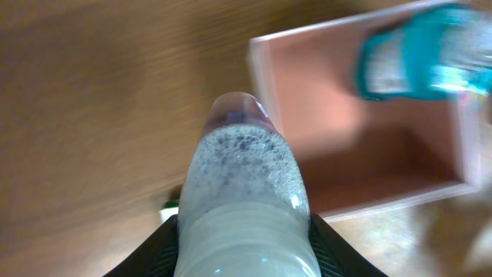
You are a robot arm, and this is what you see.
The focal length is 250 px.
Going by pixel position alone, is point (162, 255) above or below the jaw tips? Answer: below
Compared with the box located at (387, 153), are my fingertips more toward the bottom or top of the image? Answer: bottom
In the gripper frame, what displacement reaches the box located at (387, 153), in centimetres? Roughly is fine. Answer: 19 right, 10 down, 23 forward
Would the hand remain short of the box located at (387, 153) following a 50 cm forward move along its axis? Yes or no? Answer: no
